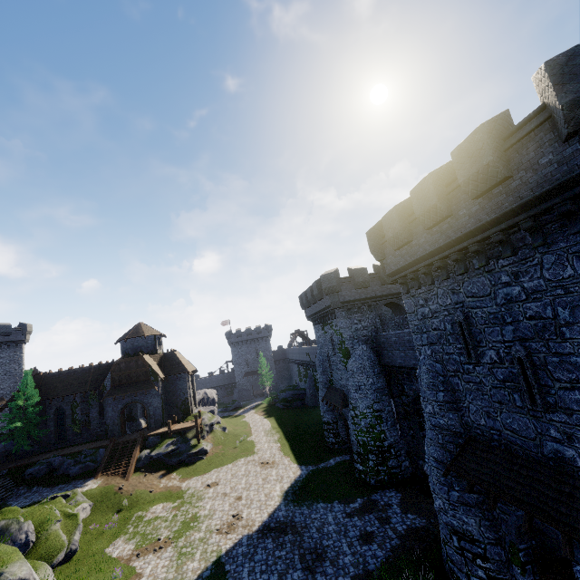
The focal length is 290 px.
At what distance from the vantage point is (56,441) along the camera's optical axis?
3578 centimetres

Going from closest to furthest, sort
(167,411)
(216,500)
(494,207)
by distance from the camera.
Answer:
(494,207), (216,500), (167,411)

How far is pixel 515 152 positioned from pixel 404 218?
17.5 ft

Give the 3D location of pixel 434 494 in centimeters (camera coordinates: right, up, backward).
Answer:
(682, -964, -1368)

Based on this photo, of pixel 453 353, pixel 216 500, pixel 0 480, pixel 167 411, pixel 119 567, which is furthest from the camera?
pixel 167 411

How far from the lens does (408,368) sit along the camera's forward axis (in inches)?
841

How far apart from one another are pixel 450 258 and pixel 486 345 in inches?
139

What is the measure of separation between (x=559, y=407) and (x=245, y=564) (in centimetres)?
1714

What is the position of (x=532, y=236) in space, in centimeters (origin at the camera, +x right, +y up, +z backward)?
(717, 159, -858)

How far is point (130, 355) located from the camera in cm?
3953

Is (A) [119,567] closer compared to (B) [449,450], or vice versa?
(B) [449,450]

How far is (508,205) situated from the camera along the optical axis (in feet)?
28.7

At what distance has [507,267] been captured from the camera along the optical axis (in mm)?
9602

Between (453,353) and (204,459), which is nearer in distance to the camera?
(453,353)

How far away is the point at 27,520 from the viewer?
20312mm

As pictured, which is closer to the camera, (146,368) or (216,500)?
(216,500)

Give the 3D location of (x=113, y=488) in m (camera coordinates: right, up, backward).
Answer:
(-15.96, -17.93, -26.27)

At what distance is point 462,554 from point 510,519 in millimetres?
3215

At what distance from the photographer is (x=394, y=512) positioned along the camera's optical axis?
729 inches

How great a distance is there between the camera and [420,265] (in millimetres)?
13234

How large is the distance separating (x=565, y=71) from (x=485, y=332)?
788cm

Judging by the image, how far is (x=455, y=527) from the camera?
1262cm

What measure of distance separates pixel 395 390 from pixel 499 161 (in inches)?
801
